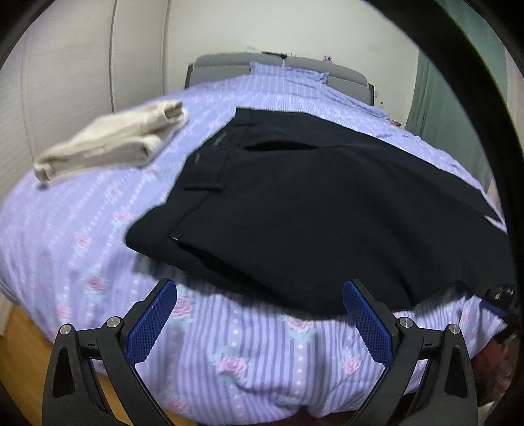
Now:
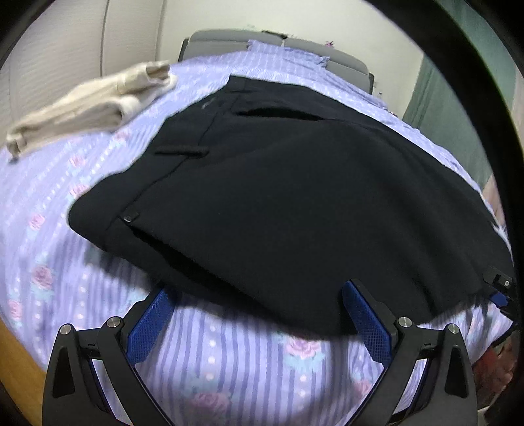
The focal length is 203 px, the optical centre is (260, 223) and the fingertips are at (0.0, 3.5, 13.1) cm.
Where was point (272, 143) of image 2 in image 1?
[278, 176]
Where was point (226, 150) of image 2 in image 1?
[242, 183]
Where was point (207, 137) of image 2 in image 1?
[223, 173]
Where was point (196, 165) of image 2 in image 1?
[219, 198]
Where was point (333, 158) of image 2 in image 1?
[328, 183]
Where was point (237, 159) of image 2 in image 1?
[252, 192]
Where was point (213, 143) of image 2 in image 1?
[229, 178]
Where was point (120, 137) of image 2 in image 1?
[149, 172]
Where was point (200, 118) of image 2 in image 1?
[216, 156]
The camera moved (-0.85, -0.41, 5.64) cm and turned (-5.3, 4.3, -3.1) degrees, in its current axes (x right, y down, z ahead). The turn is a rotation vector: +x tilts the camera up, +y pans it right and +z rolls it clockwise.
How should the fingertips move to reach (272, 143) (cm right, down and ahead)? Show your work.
In image 1: (278, 176)
Lens distortion: too large to triangulate
Depth ≈ 17.0 cm
Right of the camera ≈ 1.0 cm
Down from the camera ≈ -7.1 cm
From the fingertips = (right, down, depth) - fingertips = (1.0, -7.1, 17.0) - (0.0, 3.5, 13.1) = (1.0, -10.6, 3.9) cm
Would closing now pinch that exact spot? no
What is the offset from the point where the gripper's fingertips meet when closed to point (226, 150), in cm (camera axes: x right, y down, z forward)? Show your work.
In image 1: (242, 183)
Lens distortion: too large to triangulate
Depth ≈ 16.7 cm
Right of the camera ≈ -3.0 cm
Down from the camera ≈ -6.4 cm
From the fingertips = (right, down, depth) - fingertips = (-3.0, -6.4, 16.7) - (0.0, 3.5, 13.1) = (-3.0, -9.9, 3.6) cm
Would closing now pinch that exact spot? no
